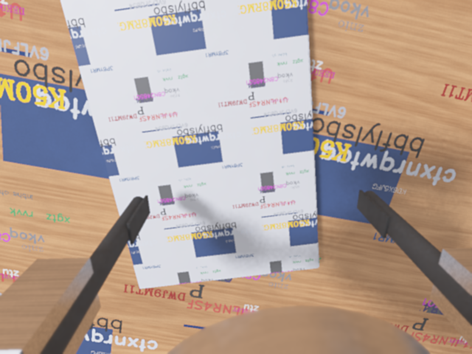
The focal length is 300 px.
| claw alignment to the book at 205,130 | 27 mm to the left / 30 mm up |
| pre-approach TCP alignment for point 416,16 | 95 mm to the right / 93 mm up |
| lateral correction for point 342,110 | Right |
